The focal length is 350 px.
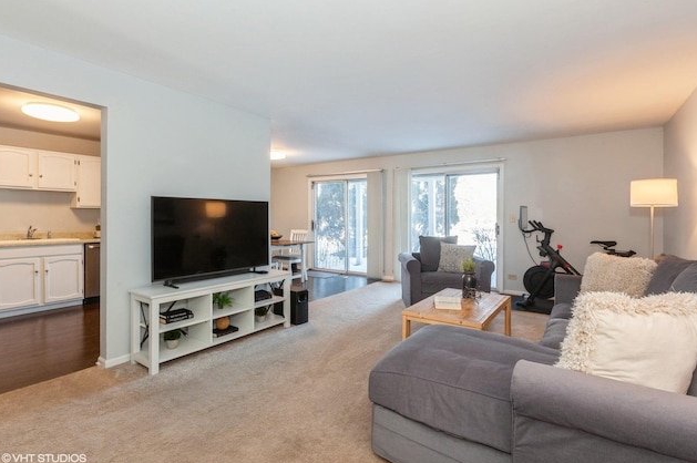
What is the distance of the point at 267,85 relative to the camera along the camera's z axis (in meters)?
3.16

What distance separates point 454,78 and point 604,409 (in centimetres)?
262

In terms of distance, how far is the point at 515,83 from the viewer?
307cm

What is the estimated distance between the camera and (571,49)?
2437 mm

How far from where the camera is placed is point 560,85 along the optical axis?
311 centimetres

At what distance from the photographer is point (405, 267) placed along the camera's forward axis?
4564 mm

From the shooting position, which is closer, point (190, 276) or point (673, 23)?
point (673, 23)

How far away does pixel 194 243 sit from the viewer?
3168mm

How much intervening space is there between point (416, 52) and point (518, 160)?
3583mm

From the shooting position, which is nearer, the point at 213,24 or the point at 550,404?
the point at 550,404

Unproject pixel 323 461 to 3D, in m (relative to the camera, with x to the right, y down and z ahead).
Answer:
(-0.12, 1.13, 1.72)

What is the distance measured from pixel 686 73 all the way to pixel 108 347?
5140 millimetres

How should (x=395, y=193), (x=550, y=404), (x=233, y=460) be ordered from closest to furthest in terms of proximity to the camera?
(x=550, y=404) < (x=233, y=460) < (x=395, y=193)

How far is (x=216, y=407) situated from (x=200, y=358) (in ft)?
2.85

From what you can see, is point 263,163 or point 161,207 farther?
point 263,163

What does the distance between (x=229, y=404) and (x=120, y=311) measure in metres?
1.38

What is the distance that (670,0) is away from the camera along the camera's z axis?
189cm

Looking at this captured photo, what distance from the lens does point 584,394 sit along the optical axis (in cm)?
114

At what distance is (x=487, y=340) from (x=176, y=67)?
9.79 feet

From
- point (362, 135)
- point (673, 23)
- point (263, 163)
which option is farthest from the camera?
point (362, 135)

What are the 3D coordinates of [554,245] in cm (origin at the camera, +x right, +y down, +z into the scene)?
(304, 20, 519)

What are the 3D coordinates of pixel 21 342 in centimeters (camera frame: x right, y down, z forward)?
(-305, 104, 329)

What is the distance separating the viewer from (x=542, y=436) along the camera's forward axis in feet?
4.03
